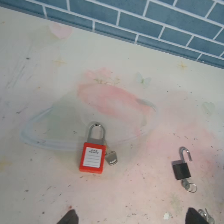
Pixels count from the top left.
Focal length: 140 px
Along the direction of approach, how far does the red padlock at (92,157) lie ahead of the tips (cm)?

14.3 cm.

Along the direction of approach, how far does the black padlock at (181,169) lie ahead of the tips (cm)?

16.7 cm.

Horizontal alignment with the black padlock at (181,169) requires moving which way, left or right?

Right.

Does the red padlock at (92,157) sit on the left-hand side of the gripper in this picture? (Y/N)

Y.

